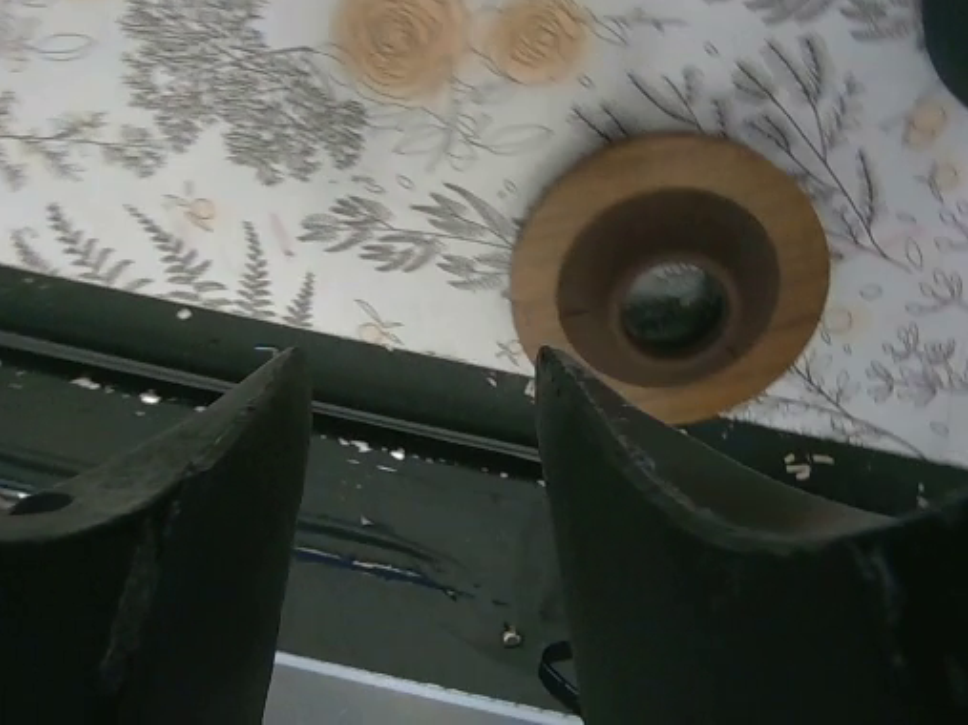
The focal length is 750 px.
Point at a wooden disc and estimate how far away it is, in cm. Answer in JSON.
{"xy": [663, 199], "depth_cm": 22.7}
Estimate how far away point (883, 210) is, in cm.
23.5
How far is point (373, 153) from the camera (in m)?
0.25
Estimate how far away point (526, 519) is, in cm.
29.3
